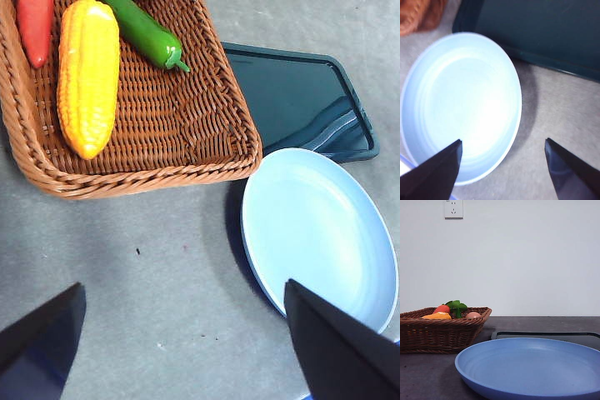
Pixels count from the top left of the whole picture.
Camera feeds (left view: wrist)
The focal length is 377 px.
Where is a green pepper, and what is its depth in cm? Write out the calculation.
Location: (148, 34)
Edges: (136, 48), (157, 21)
Size in pixels = √((157 − 136)² + (48 − 21)²) = 34 px
Real size ≈ 3.1 cm
Depth = focal length × real size / size in pixels = 377 × 3.1 / 34 = 34.4 cm
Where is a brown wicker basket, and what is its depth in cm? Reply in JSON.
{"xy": [139, 178], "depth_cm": 25.7}
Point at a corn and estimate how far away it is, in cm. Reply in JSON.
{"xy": [89, 75], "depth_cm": 27.9}
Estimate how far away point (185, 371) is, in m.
0.29
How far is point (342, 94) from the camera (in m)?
0.54
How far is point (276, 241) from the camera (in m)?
0.37
